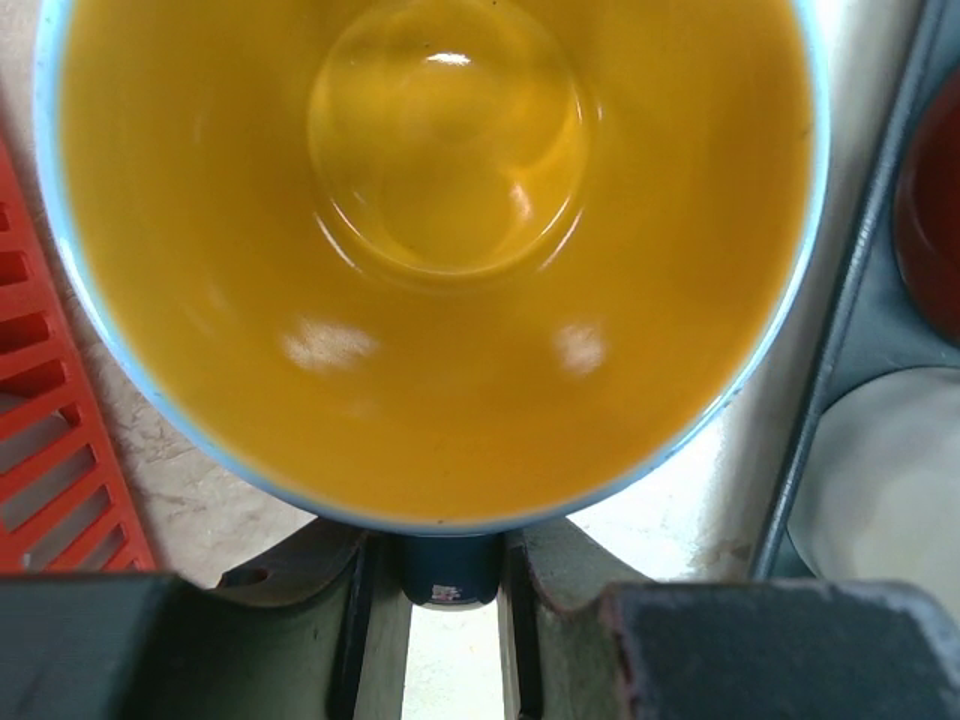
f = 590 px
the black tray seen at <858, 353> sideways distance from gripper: 13.0cm right.
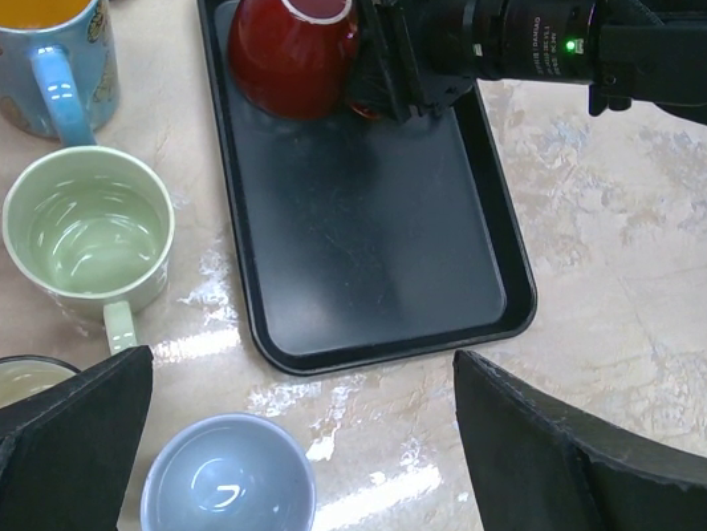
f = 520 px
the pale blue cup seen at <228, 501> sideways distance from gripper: 5.4cm left.
